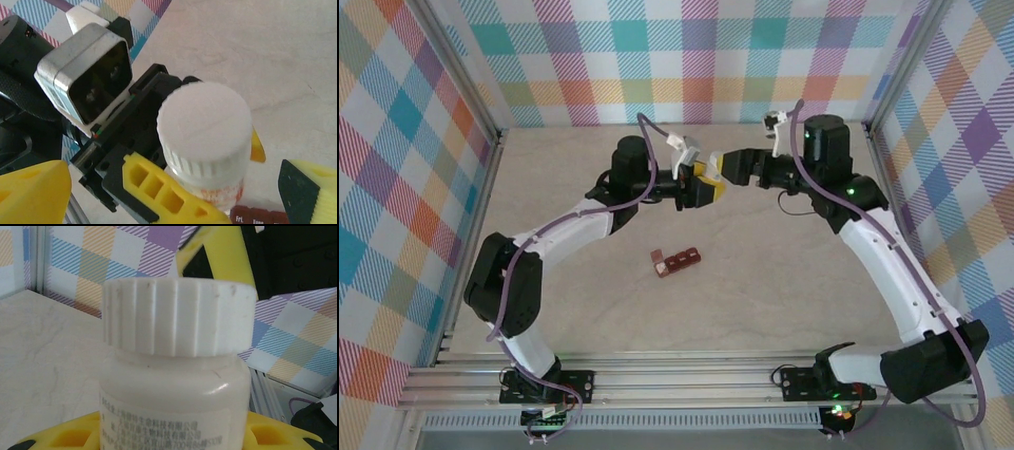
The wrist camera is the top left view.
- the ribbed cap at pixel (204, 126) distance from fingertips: 1 inch
